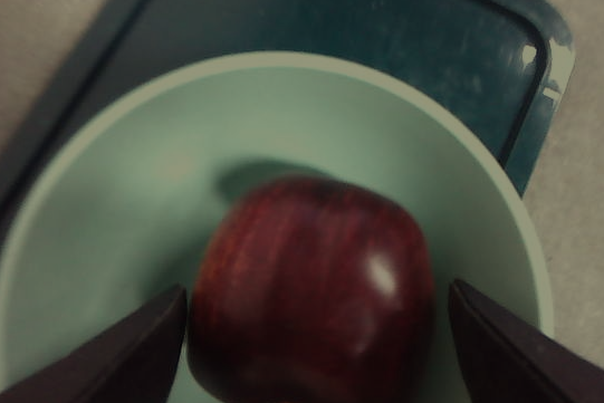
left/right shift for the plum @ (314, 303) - 0.2 centimeters to the left.
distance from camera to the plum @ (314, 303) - 10.4 centimeters.
